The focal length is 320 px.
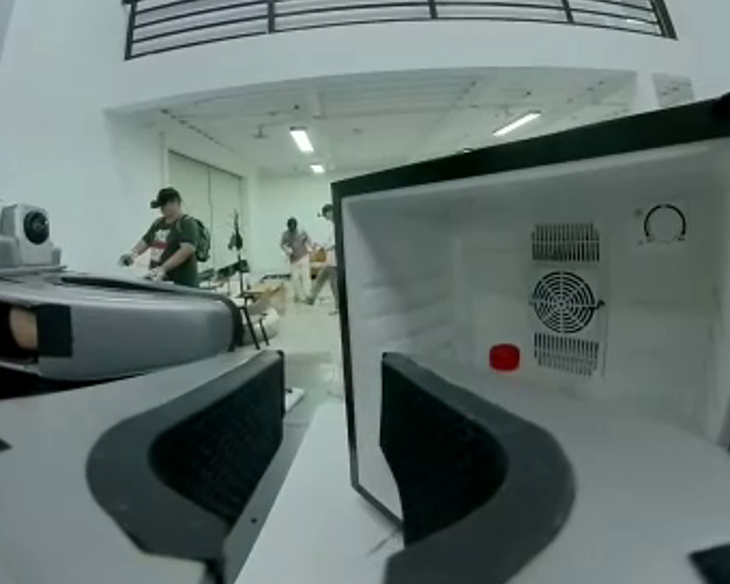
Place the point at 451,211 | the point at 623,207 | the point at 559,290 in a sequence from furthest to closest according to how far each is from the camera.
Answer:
the point at 451,211 > the point at 559,290 > the point at 623,207

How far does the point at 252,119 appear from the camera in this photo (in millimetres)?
3593

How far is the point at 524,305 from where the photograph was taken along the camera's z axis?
1.457 ft

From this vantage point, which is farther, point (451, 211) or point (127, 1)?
point (127, 1)

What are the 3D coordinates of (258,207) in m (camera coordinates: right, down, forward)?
(-2.084, -1.604, 6.010)

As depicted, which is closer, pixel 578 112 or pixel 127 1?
pixel 127 1

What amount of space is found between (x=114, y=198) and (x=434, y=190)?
3.397 m

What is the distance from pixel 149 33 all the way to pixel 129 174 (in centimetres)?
149.6

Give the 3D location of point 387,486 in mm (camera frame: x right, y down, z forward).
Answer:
(36, 287, 478)

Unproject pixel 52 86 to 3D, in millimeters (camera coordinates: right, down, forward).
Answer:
(-2387, -1389, 1479)

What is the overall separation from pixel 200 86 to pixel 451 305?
2.764m

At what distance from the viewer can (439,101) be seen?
3439 mm

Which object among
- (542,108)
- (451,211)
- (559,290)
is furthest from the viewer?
(542,108)

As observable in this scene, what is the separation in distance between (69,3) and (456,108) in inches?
172.85

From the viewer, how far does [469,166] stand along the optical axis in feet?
0.802

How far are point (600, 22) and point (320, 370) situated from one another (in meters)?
4.361

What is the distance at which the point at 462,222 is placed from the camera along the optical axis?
1.604 ft

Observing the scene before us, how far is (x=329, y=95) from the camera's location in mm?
2977

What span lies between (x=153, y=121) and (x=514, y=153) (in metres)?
4.116

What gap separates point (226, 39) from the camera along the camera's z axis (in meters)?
2.087

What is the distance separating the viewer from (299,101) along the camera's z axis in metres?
3.188

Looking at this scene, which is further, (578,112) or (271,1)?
(578,112)

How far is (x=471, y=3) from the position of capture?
2.186m
